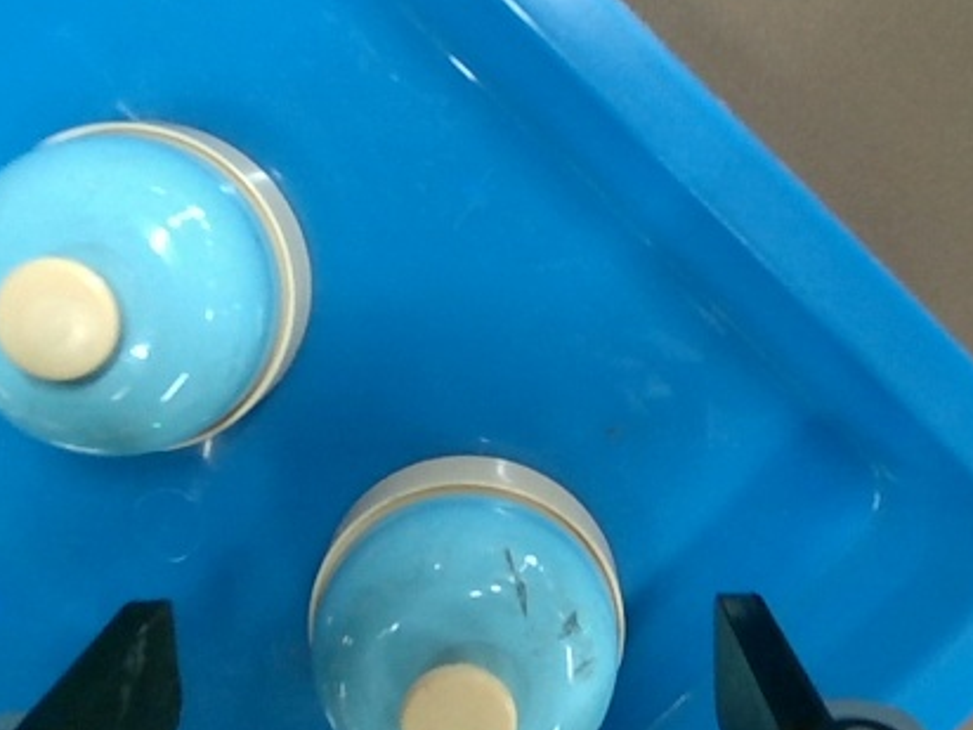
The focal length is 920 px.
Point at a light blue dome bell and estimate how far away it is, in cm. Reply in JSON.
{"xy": [131, 270], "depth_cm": 15.0}
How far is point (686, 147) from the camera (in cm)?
15.4
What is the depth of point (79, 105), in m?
0.182
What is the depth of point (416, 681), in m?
0.156
